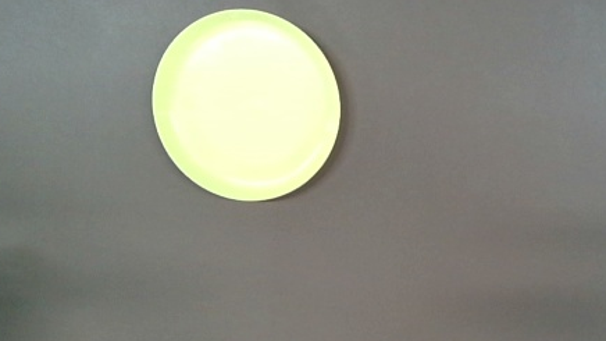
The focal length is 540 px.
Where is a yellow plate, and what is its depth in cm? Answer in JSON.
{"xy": [248, 105], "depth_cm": 54.0}
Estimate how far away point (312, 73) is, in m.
0.530
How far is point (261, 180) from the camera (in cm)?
55.5
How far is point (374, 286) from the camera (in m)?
0.586
